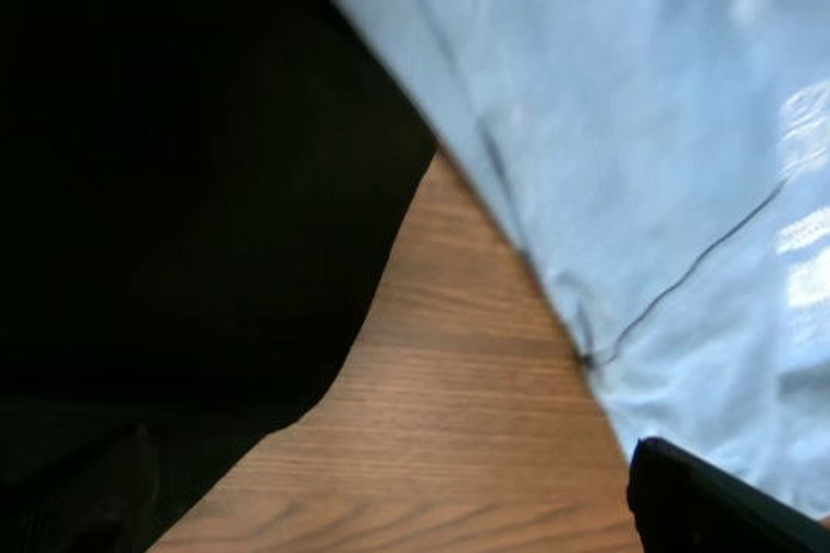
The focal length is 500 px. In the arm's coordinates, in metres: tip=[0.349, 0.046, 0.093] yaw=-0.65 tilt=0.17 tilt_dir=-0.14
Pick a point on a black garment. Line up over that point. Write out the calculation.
Black garment: pixel (143, 266)
Spot straight below the gripper: (355, 273)
Error right in the picture ≈ -0.073 m
Error up in the picture ≈ 0.006 m
Picture right, in the arm's axes = (cos(yaw), sin(yaw)) = (cos(-0.65), sin(-0.65)) = (0.796, -0.605)
Picture up, in the arm's axes = (-sin(yaw), cos(yaw)) = (0.605, 0.796)
Move = error right × picture right + error up × picture up = -0.073 × (0.796, -0.605) + 0.006 × (0.605, 0.796) = (-0.054, 0.049) m
Goal = tip + move = (0.349, 0.046) + (-0.054, 0.049) = (0.295, 0.095) m
Distance to move = √((-0.054)² + 0.049²) = 0.073 m
Lined up to begin with (within 0.02 m)? 0.073 ≥ 0.02, so no
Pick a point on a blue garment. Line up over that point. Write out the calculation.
Blue garment: pixel (660, 128)
Spot straight below the gripper: (355, 273)
Error right in the picture ≈ 0.114 m
Error up in the picture ≈ 0.052 m
Picture right, in the arm's axes = (cos(yaw), sin(yaw)) = (cos(-0.65), sin(-0.65)) = (0.796, -0.605)
Picture up, in the arm's axes = (-sin(yaw), cos(yaw)) = (0.605, 0.796)
Move = error right × picture right + error up × picture up = 0.114 × (0.796, -0.605) + 0.052 × (0.605, 0.796) = (0.122, -0.028) m
Goal = tip + move = (0.349, 0.046) + (0.122, -0.028) = (0.471, 0.018) m
Distance to move = √(0.122² + (-0.028)²) = 0.125 m
Lined up to begin with (within 0.02 m)? 0.125 ≥ 0.02, so no
